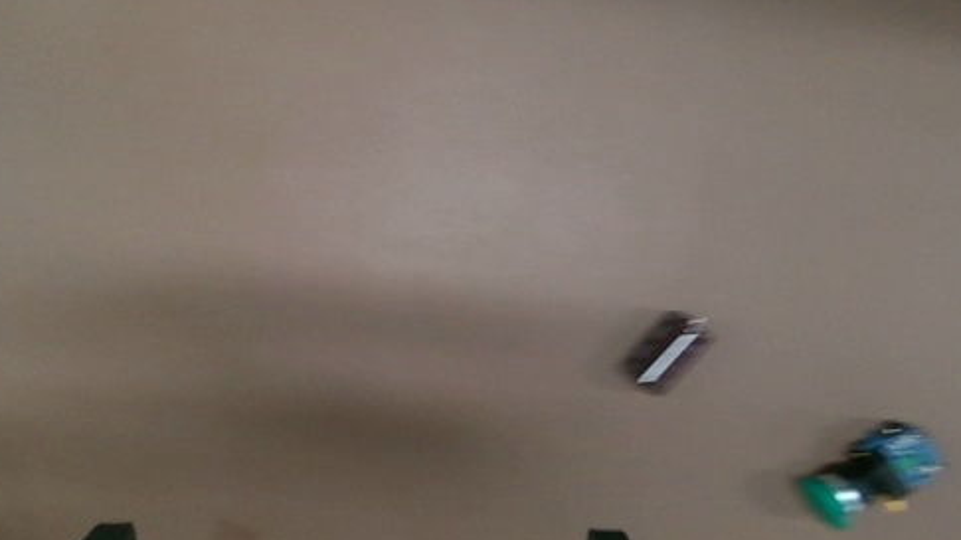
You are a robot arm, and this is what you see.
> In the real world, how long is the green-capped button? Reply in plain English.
The estimate for the length of the green-capped button is 8.6 centimeters.
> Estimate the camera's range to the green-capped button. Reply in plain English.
In camera coordinates, the green-capped button has a depth of 48.6 centimeters.
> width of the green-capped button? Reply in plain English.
The width of the green-capped button is 4.7 centimeters.
